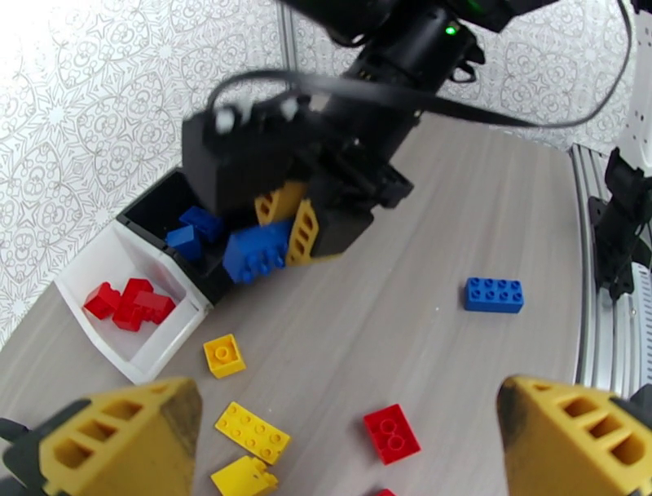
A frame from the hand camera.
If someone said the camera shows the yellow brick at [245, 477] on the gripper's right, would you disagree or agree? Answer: disagree
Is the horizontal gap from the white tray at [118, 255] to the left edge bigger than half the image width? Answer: no
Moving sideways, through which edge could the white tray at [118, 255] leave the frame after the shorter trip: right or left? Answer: left
